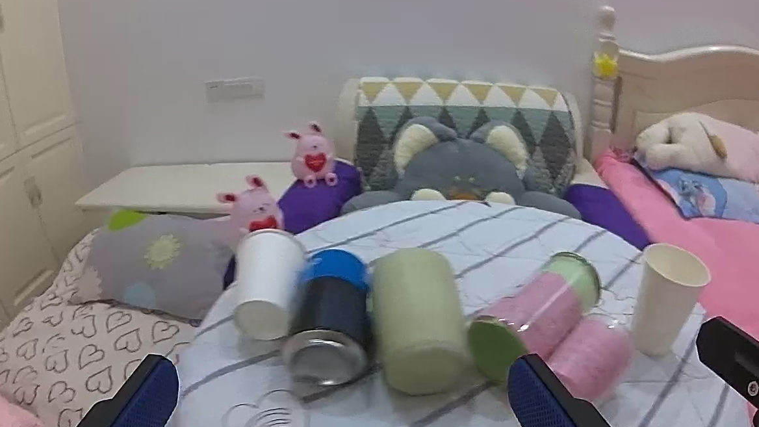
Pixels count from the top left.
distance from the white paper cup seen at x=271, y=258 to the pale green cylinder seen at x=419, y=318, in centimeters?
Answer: I'd say 14.6 centimeters.
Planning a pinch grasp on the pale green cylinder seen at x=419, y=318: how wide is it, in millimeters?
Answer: Best guess: 67 millimeters.
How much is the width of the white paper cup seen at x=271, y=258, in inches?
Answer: Somewhere near 2.1 inches.
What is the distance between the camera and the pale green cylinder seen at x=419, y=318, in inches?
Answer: About 10.9 inches.
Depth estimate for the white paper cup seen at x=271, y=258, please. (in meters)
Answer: Approximately 0.354 meters.
